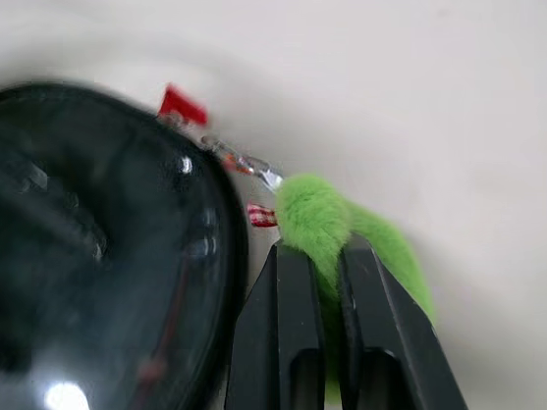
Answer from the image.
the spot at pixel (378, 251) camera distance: 9.7 centimetres.
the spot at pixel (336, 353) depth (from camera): 7.4 centimetres.
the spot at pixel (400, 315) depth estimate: 6.7 centimetres.
